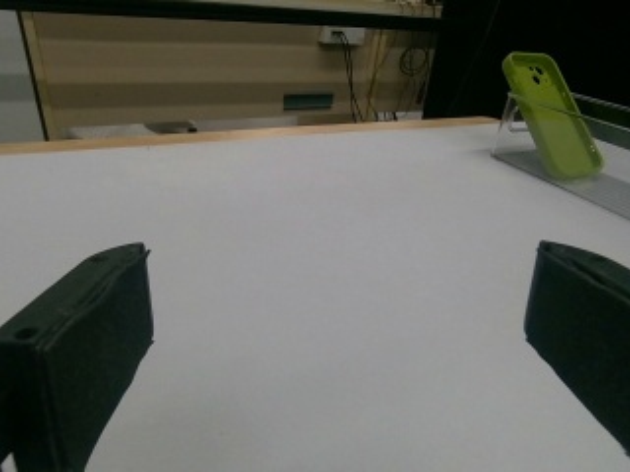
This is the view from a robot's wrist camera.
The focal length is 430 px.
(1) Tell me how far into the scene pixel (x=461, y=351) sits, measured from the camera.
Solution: Looks like 22.3cm.
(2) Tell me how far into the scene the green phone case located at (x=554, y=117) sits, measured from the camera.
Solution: Looks like 44.4cm.
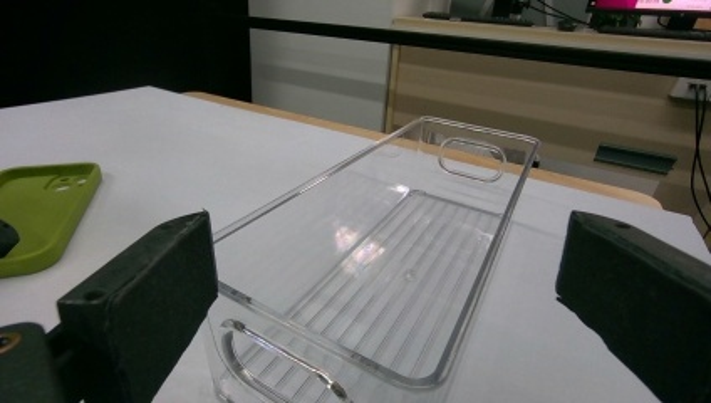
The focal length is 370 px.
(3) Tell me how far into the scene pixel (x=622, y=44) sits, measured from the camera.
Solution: Looks like 109.6cm.
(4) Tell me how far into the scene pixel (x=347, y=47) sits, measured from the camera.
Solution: Looks like 154.8cm.
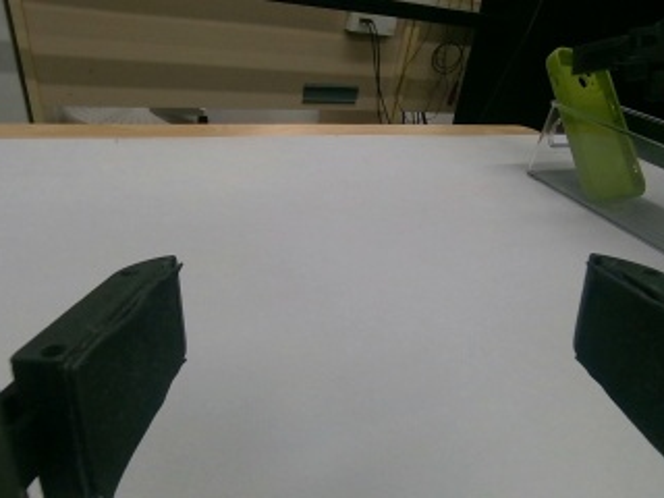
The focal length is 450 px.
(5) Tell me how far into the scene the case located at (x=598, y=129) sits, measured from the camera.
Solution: Looks like 39.0cm.
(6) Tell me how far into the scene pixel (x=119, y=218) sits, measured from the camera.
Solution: Looks like 27.0cm.
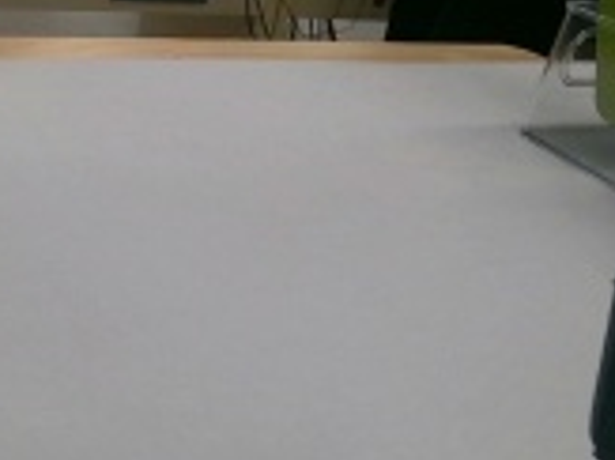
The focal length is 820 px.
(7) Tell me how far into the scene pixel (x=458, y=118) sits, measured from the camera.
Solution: Looks like 49.2cm.
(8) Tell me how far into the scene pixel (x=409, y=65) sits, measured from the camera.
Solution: Looks like 56.8cm.
